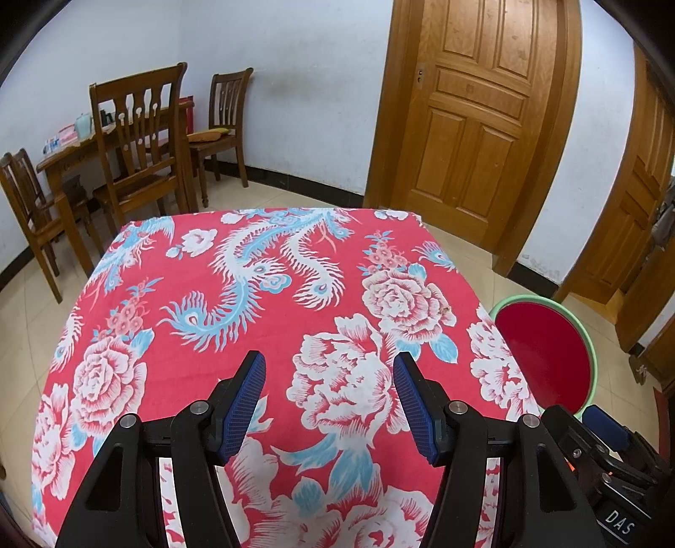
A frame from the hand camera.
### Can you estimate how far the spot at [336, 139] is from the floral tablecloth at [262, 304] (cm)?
141.8 cm

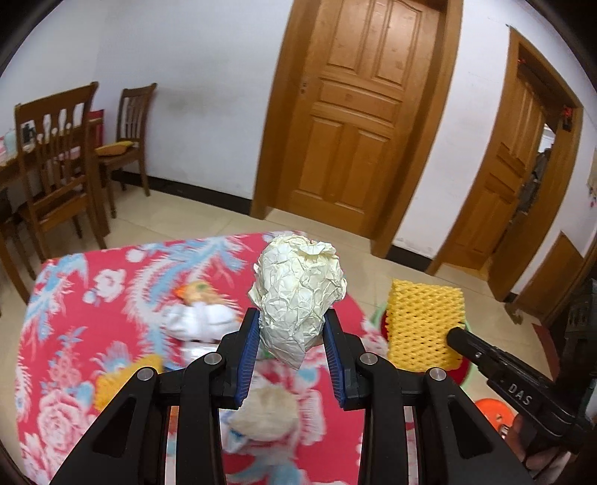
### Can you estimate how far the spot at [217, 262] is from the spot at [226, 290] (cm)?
6.6 cm

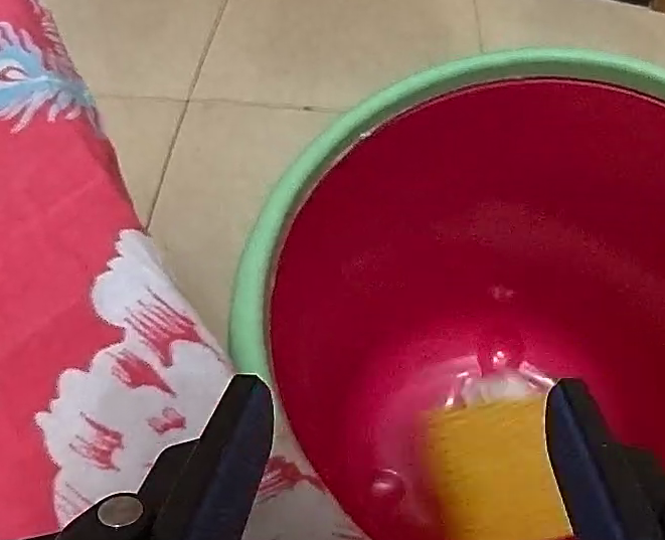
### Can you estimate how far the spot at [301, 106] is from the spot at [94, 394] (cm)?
88.6 cm

